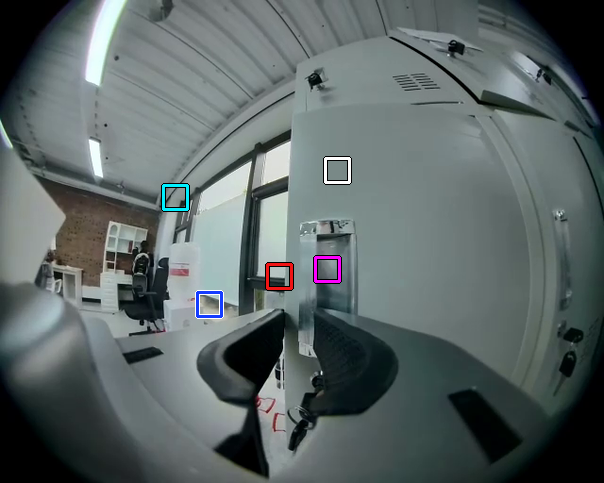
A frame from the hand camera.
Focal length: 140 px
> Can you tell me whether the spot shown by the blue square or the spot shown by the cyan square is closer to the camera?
spot shown by the blue square
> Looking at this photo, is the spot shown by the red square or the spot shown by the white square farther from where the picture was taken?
spot shown by the red square
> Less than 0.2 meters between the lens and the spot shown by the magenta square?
Yes
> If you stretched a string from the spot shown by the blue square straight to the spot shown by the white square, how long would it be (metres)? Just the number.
2.3
